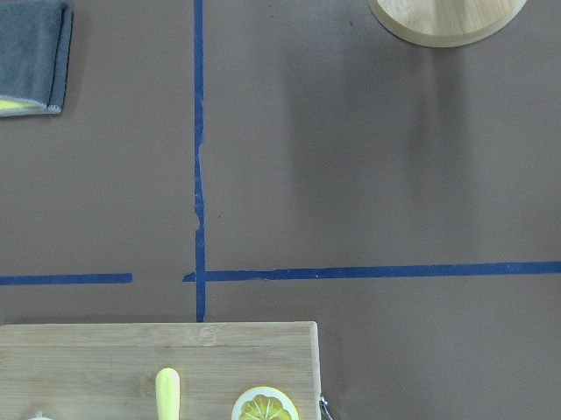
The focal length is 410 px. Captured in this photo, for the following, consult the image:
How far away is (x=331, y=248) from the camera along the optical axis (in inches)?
14.64

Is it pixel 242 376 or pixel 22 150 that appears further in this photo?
pixel 22 150

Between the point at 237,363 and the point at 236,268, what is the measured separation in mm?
86

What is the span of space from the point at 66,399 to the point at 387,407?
11.91 inches

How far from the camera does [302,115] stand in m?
0.388

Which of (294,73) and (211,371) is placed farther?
(294,73)

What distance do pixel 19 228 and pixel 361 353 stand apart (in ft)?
1.239

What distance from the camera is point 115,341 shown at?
0.387 m

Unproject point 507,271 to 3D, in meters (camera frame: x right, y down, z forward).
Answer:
(0.192, 0.053, 0.343)

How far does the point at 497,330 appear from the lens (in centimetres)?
34.0

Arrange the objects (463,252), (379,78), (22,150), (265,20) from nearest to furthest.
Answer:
1. (463,252)
2. (379,78)
3. (265,20)
4. (22,150)

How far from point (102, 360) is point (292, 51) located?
1.148 feet

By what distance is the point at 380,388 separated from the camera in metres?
0.354

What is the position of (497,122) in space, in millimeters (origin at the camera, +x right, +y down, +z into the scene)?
(189, -75, 354)

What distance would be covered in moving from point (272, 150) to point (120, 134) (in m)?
0.164

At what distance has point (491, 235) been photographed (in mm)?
347

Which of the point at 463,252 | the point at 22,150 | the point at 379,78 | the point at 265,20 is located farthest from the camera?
the point at 22,150

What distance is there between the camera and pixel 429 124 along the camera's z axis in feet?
1.198

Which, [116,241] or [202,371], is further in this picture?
[116,241]

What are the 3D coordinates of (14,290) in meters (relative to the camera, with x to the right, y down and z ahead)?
(-0.285, 0.087, 0.432)

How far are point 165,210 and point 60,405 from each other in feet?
0.702

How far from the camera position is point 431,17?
0.362 metres

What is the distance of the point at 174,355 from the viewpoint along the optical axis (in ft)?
1.227
